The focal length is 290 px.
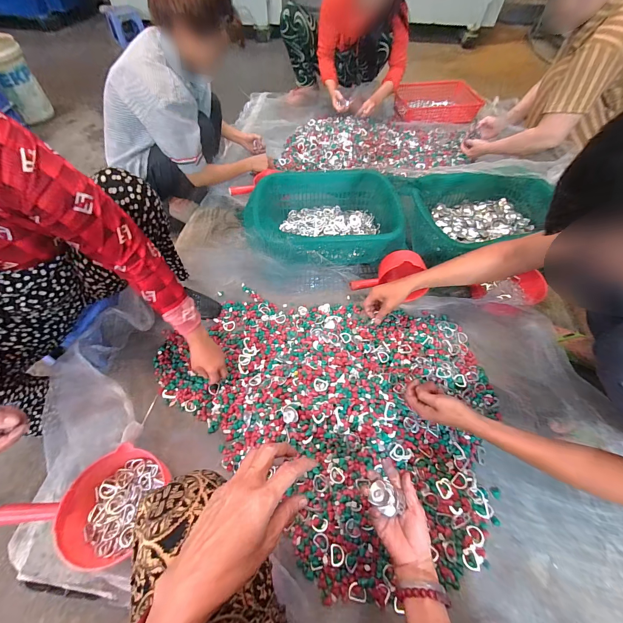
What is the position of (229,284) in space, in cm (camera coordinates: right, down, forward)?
(-26.8, -8.7, 93.4)

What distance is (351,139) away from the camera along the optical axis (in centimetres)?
129.6

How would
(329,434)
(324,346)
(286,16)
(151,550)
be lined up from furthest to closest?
1. (286,16)
2. (324,346)
3. (329,434)
4. (151,550)

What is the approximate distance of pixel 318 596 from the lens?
0.551 m

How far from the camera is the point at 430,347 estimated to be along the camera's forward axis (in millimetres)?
815

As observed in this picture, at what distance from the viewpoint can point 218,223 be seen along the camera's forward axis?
1.112 m

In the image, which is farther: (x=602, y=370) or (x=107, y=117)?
(x=107, y=117)

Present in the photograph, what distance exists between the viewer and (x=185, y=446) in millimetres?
690

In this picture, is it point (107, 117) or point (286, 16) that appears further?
point (286, 16)

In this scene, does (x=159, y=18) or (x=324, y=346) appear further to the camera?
(x=159, y=18)

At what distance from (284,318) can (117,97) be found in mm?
951

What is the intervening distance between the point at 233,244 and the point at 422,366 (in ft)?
2.200

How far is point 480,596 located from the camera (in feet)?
1.842

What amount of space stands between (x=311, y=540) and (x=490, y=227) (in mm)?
1097

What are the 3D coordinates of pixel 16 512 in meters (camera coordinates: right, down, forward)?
(-0.571, 0.390, 0.553)

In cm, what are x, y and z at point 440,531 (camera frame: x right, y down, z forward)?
(26.9, 45.7, 60.7)

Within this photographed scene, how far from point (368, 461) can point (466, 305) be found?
529 mm

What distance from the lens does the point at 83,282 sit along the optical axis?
2.181 ft

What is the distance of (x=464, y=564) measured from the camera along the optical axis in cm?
58.5

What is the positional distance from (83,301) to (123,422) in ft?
1.036

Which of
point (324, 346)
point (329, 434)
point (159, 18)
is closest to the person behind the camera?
point (329, 434)

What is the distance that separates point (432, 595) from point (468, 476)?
0.328m

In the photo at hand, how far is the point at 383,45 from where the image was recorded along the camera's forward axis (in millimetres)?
1331
